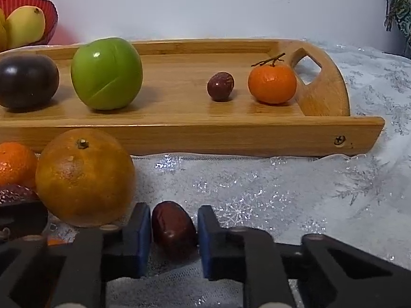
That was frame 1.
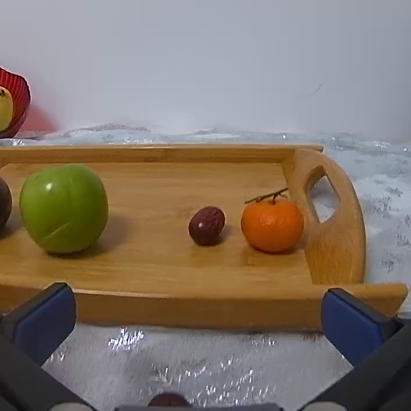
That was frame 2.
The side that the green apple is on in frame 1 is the left.
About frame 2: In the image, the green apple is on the left.
